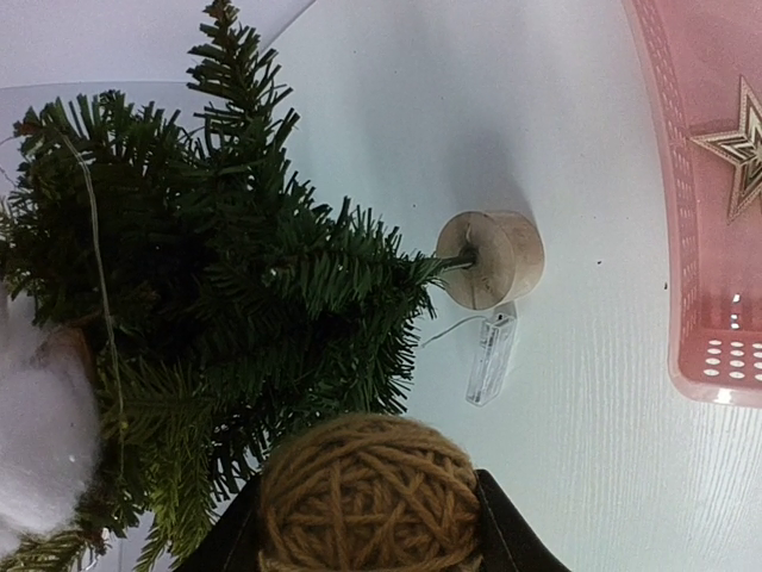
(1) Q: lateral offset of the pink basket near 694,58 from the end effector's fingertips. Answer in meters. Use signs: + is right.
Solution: 0.210
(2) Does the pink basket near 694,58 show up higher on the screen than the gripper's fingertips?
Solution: yes
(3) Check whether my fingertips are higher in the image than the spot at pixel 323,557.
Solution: yes
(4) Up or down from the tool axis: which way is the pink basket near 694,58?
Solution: up
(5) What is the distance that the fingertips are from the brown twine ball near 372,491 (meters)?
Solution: 0.026
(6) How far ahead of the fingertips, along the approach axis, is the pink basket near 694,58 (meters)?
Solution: 0.162
